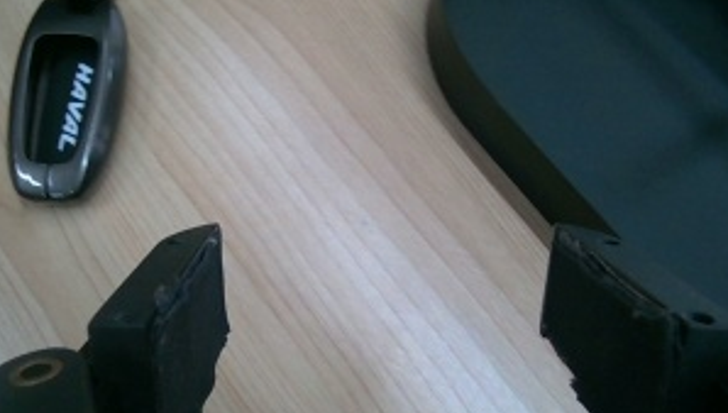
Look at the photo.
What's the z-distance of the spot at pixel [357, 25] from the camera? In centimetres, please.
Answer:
The spot at pixel [357, 25] sits about 24.2 cm away.
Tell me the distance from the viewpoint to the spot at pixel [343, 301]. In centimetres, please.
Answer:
Estimated at 19.7 cm.
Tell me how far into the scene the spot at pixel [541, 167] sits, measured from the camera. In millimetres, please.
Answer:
It's 202 mm away.
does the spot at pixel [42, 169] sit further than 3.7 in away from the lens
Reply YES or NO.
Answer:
YES
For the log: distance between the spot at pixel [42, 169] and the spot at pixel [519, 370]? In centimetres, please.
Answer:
The distance is about 18.9 cm.
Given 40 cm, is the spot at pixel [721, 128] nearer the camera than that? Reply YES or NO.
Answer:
YES
